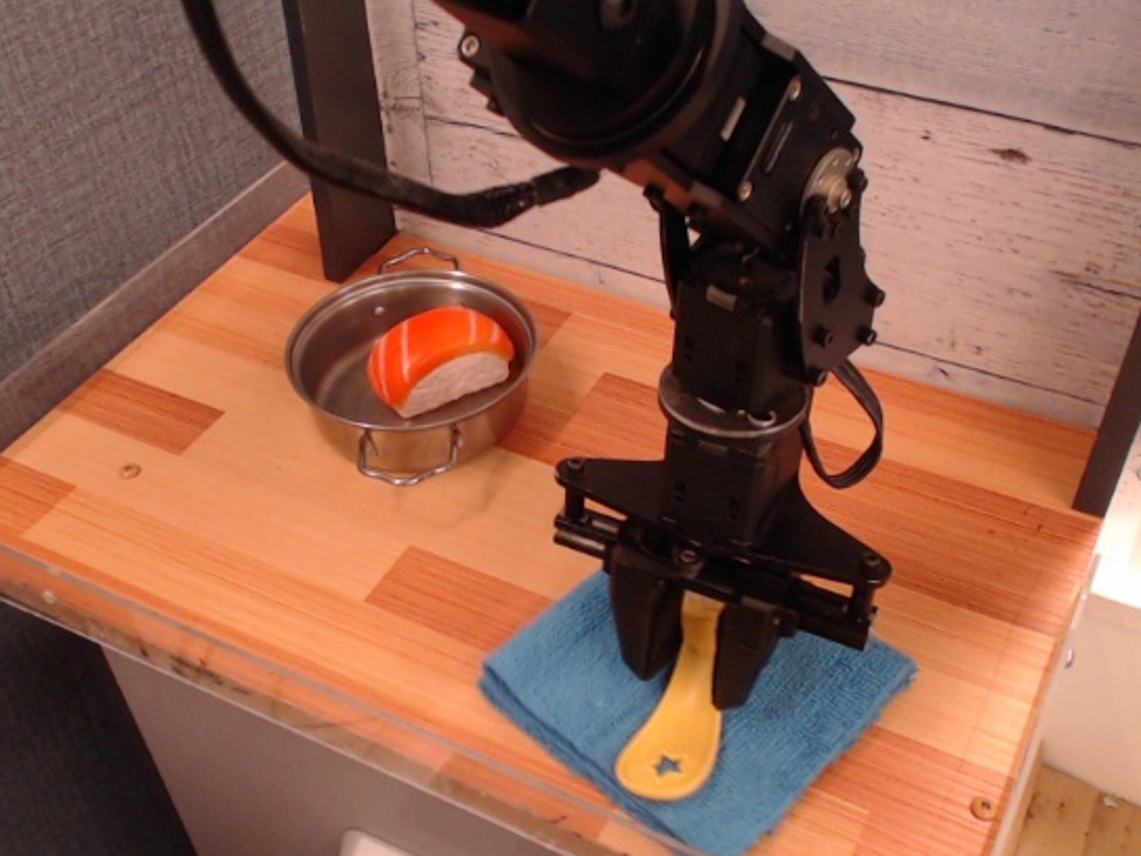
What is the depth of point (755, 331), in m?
0.313
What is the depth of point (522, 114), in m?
0.242
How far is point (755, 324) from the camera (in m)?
0.312
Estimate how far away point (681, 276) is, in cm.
32.1
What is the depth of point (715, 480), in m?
0.350
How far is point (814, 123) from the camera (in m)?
0.276
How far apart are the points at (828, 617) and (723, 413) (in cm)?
7.5
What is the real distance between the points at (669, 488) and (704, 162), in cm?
11.8
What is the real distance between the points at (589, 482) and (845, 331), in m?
0.092
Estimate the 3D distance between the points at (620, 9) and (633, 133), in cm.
2.3
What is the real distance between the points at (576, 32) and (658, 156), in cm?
4.7
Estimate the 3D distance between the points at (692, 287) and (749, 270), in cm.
1.6
